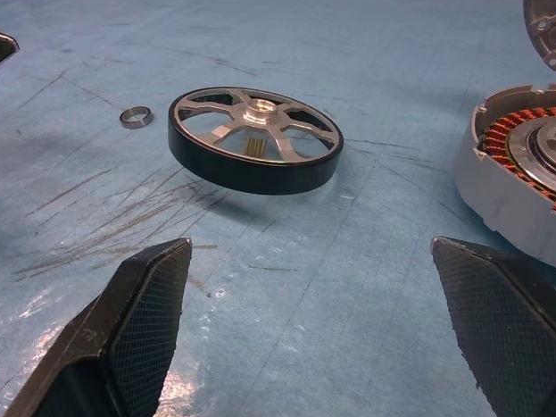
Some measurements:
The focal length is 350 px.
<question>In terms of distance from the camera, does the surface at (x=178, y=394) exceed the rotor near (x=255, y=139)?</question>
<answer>no</answer>
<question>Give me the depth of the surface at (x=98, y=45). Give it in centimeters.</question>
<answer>31.4 cm</answer>
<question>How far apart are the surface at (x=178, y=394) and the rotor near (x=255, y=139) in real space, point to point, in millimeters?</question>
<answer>116 mm</answer>
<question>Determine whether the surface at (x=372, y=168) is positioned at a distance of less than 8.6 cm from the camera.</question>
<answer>no</answer>
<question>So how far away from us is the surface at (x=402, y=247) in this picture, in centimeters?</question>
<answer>15.0 cm</answer>
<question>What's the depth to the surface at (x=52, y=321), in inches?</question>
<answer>5.1 in</answer>
